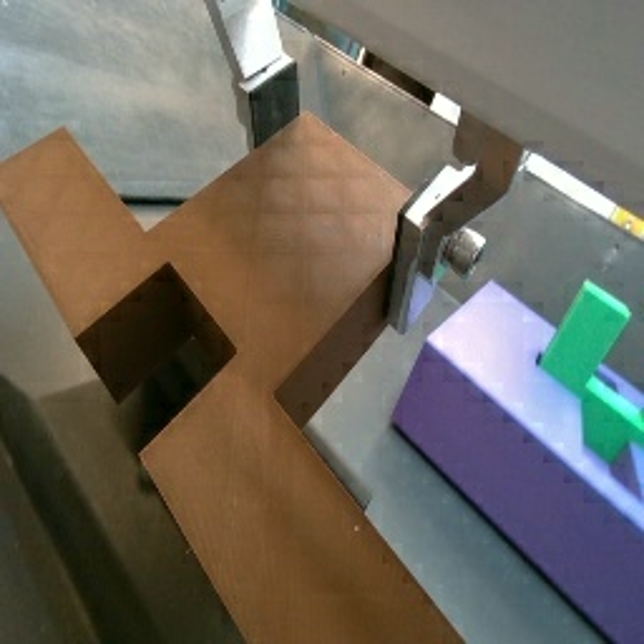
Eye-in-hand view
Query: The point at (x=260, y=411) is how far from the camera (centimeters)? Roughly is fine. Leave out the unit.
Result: 10
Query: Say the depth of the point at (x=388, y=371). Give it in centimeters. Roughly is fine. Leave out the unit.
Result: 32
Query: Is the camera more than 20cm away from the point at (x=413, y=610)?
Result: no
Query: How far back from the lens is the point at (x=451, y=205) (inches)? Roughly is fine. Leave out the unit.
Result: 4
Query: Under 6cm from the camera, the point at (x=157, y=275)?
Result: no
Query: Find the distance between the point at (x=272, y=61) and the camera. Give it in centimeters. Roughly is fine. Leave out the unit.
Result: 14
